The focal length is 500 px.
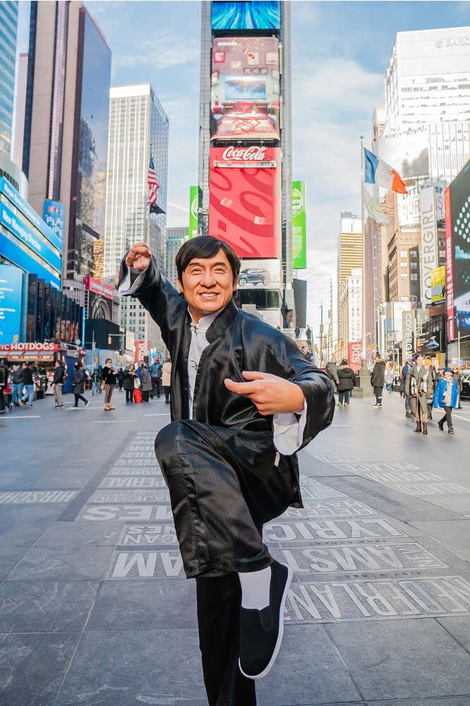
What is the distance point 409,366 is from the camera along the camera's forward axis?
12250mm

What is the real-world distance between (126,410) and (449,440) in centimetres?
1085

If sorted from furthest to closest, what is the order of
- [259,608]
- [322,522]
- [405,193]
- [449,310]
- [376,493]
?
[449,310], [405,193], [376,493], [322,522], [259,608]

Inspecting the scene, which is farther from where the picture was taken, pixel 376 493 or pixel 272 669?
pixel 376 493

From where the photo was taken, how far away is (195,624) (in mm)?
2461

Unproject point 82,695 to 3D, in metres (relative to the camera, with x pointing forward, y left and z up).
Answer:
(1.90, 0.58, -1.31)

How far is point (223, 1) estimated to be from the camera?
188ft

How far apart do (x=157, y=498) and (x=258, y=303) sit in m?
46.3

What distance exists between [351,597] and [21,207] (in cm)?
7859

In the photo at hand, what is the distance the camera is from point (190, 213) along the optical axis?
236ft

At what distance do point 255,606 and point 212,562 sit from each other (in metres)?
0.19

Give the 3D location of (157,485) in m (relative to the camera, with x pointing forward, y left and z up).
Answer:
(5.88, 0.92, -1.57)

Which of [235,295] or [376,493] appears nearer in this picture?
[235,295]

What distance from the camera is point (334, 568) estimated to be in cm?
324

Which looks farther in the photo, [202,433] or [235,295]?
[235,295]

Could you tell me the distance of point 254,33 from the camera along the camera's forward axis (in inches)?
2263

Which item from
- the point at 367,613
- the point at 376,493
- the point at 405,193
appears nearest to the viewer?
the point at 367,613

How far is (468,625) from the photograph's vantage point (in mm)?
2475

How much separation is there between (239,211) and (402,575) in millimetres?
52431

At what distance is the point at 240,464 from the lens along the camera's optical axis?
1.50m

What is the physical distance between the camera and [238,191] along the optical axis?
5300 cm

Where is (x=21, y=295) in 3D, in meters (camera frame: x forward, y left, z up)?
(58.03, 24.98, 6.73)

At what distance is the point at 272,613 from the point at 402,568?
2104 millimetres
